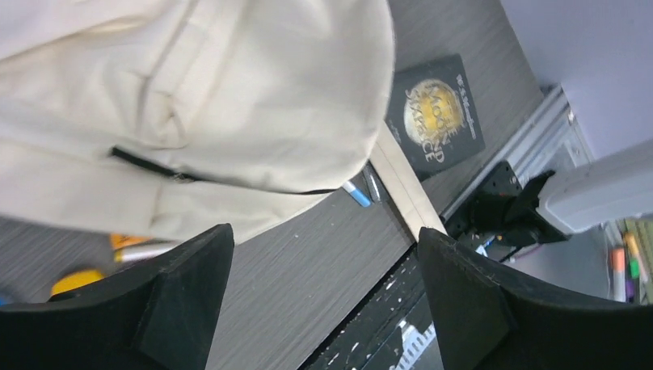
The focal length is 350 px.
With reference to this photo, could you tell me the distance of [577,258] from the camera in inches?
25.68

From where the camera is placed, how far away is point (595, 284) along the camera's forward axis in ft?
2.223

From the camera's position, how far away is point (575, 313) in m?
0.054

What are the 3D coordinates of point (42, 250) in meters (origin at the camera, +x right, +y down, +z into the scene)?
(-0.260, 0.060, 0.319)

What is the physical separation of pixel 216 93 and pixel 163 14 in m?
0.077

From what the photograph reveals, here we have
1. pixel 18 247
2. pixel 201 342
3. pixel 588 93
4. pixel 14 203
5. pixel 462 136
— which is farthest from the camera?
pixel 588 93

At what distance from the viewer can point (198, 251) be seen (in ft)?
0.358

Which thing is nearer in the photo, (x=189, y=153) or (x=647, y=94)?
(x=189, y=153)

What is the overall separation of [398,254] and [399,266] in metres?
0.017

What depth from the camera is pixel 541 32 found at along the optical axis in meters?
0.595

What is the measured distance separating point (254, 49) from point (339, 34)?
0.094 meters

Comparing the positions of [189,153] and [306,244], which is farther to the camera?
[306,244]

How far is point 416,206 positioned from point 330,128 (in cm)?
20.5

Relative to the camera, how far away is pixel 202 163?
29.7 centimetres

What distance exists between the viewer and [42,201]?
0.265 metres

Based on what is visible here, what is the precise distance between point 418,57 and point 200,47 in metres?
0.317

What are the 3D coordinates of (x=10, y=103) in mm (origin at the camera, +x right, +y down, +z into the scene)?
(-235, -61, 261)

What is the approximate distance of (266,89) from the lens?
0.351m

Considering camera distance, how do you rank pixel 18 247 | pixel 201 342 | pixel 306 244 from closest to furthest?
pixel 201 342 → pixel 18 247 → pixel 306 244

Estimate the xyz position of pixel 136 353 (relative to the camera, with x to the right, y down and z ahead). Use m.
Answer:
(-0.041, 0.036, 0.075)

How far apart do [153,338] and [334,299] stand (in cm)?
38.5

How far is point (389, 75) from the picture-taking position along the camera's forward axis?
0.345m

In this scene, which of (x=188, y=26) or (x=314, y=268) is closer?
(x=188, y=26)
